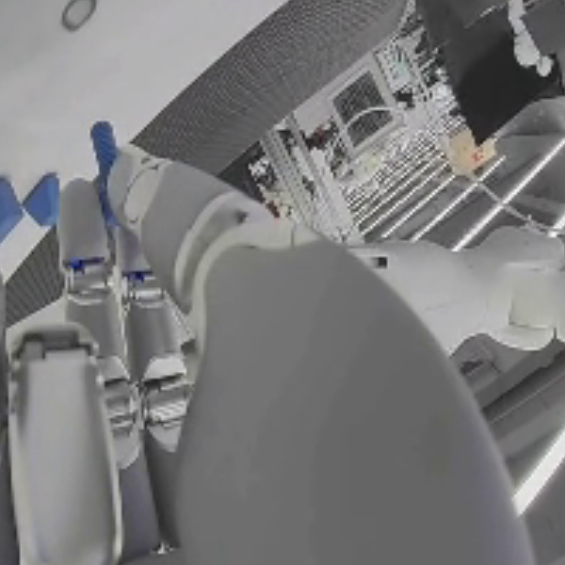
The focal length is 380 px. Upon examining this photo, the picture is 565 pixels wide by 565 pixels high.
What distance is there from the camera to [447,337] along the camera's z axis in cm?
38.1

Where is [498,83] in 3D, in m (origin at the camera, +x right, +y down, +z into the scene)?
(1.770, -1.292, 2.722)

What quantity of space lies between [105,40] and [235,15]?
82mm

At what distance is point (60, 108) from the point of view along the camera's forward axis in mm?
131

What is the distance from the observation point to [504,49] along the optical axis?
264.2 centimetres

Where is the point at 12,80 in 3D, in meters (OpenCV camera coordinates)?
(-0.082, -0.053, 0.094)

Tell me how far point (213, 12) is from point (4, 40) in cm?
10.1

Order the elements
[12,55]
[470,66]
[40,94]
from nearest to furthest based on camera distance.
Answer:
[12,55] → [40,94] → [470,66]

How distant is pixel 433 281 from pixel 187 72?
0.922 ft

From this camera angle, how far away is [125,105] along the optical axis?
0.570 feet

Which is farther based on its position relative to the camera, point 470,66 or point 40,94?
point 470,66

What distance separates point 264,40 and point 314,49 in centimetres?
11.6

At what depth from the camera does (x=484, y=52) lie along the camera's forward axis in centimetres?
262.9

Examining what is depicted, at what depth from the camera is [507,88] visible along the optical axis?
9.012 feet

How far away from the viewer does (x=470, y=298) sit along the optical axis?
0.389 meters

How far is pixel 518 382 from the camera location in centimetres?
348.7

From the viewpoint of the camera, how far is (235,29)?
191 millimetres

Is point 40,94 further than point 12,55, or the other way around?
point 40,94

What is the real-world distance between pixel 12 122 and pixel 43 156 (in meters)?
0.039

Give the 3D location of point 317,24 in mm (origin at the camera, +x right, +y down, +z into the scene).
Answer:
(33, -172, 293)

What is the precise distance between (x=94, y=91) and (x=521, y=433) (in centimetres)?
388.9

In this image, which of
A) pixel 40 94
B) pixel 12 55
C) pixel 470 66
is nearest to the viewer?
pixel 12 55
